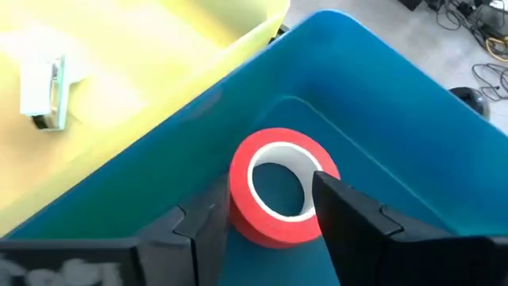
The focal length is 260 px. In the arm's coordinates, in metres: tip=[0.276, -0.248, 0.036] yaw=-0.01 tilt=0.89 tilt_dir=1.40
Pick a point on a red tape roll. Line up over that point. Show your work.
Red tape roll: at (277, 191)
Spot straight below the gripper: (267, 199)
Offset right in the picture: about 0.013 m
Offset up in the picture: about 0.013 m
Picture right, in the arm's axes = (cos(yaw), sin(yaw)) = (cos(-0.01), sin(-0.01)) = (1.000, -0.010)
Picture up, in the arm's axes = (-sin(yaw), cos(yaw)) = (0.010, 1.000)
Move = offset right * picture right + offset up * picture up = 0.013 * (1.000, -0.010) + 0.013 * (0.010, 1.000) = (0.013, 0.013) m
Target = tip + move = (0.276, -0.248) + (0.013, 0.013) = (0.289, -0.235) m
Distance to move = sqrt(0.013^2 + 0.013^2) = 0.018 m
Lined up to begin with (within 0.02 m)? 0.018 < 0.02, so yes
